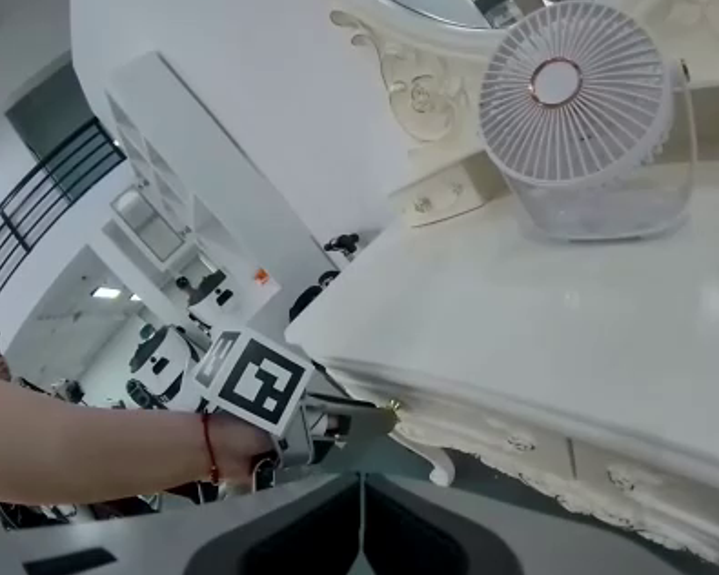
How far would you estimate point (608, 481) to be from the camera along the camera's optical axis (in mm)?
126

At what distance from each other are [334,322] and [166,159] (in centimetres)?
103.9

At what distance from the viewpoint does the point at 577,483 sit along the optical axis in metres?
0.169

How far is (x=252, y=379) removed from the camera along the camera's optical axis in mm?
192

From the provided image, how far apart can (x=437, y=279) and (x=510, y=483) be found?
0.771 meters

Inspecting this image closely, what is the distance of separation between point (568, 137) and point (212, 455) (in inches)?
13.40

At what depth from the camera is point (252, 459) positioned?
0.617ft

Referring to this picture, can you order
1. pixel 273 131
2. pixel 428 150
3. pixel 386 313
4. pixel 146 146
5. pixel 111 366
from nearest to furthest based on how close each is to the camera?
1. pixel 386 313
2. pixel 428 150
3. pixel 273 131
4. pixel 146 146
5. pixel 111 366

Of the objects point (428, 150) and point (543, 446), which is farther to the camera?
point (428, 150)

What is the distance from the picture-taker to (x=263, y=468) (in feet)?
0.623

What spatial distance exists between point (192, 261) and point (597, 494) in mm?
3808

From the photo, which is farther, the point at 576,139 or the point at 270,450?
the point at 270,450

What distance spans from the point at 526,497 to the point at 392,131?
99.9 centimetres

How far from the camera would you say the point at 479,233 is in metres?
0.339

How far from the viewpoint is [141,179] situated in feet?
5.411

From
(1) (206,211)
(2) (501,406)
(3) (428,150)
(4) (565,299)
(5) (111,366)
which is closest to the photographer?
(2) (501,406)

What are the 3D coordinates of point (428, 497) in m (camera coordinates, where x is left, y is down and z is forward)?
(-0.022, 0.066, 0.070)

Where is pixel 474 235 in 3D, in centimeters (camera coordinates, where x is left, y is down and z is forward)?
(-14.7, -7.1, 34.4)

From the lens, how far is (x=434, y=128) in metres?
0.473

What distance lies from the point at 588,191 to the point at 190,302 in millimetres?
2981

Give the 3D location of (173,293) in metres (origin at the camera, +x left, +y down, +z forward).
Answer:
(2.252, 0.004, 3.024)

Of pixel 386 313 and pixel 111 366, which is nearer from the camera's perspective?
pixel 386 313

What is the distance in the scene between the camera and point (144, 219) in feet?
5.531
